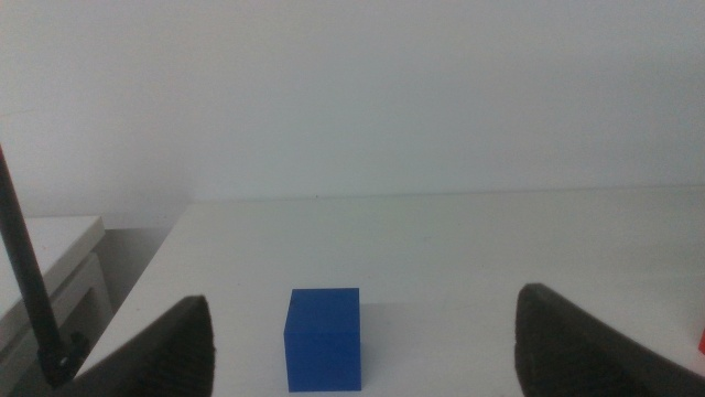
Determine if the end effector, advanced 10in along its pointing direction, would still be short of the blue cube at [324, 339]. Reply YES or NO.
NO
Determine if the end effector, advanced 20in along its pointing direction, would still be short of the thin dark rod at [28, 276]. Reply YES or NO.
NO
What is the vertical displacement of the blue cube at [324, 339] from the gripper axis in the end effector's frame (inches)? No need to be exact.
5in down
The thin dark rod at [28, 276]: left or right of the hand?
left
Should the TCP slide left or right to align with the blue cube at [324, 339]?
left
